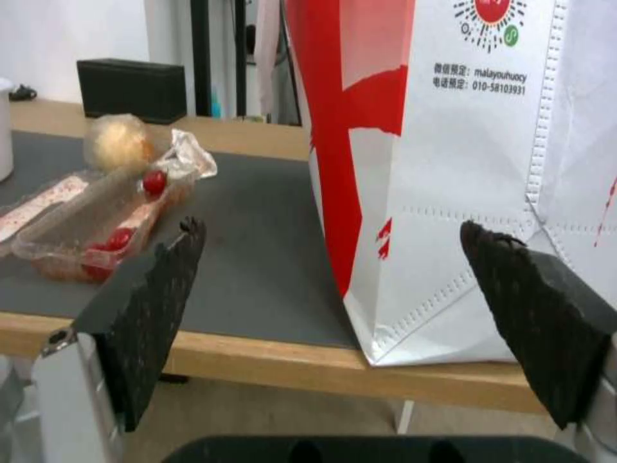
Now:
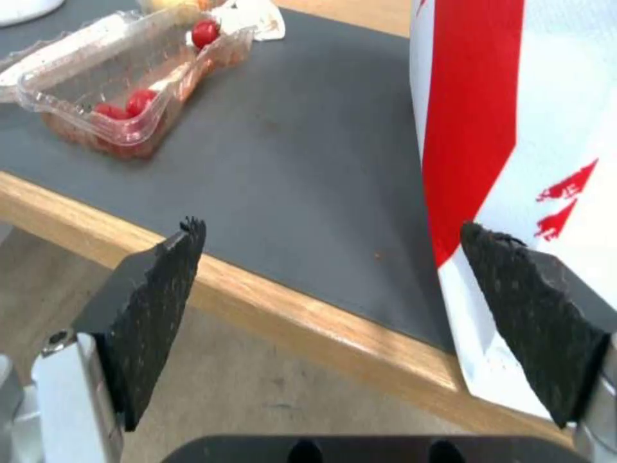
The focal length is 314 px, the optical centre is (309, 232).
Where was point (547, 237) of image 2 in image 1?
[383, 258]
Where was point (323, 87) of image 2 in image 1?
[253, 206]
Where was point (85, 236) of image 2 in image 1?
hidden
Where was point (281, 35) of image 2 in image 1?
[215, 173]
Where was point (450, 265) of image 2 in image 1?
[347, 291]
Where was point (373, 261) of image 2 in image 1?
[304, 311]
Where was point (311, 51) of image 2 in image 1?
[239, 182]
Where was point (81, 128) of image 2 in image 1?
[75, 264]
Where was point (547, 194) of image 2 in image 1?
[378, 237]
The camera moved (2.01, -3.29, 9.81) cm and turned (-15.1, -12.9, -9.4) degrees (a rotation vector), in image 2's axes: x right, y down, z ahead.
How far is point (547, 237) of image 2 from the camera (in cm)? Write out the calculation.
Same point in image 1: (383, 258)
Lens distortion: small
Corrected for the turn = (383, 258) rotated by (15.1, 12.9, 9.4) degrees = (465, 192)
Disparity in x = 465 − 547 = -82 px
Pixels from centre = 465 − 309 = 156 px
Depth = (focal length × move right − pixels from centre × move ahead) / disparity = (314 × 2.01 − 156 × 9.81) / (-82) = (631.14 − 1530.36) / (-82) = -899.22 / (-82) = 11.0 cm
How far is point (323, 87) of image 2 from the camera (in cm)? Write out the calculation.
Same point in image 1: (253, 206)
Lens distortion: small, but non-square pixels can throw off triangulation
Estimated depth ≈ 34.0 cm
